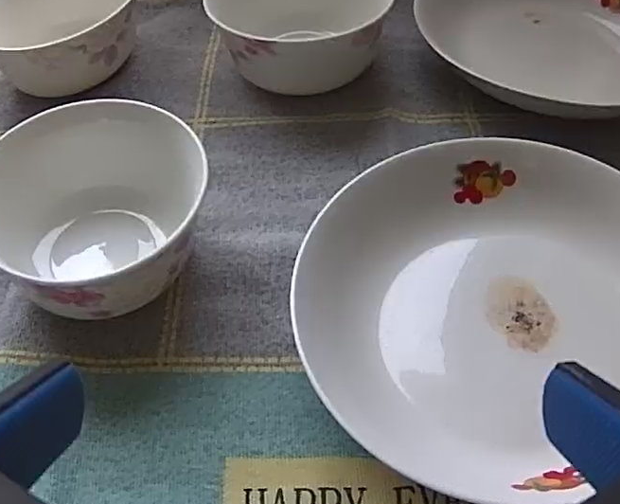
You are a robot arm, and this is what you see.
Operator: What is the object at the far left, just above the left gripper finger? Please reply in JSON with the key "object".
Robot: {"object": "bowl"}
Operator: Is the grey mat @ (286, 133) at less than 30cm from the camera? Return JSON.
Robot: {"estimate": false}
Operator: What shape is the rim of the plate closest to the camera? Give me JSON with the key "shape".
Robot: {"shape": "round"}
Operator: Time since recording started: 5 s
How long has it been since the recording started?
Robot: It has been 5 seconds since the recording started.
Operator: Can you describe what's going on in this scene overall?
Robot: Several white bowls and plates with colourful printed decorations sit on a grey and teal cloth with yellow lines. One plate has a brownish stain near its middle. Two blue-tipped gripper fingers reach in from the lower corners.
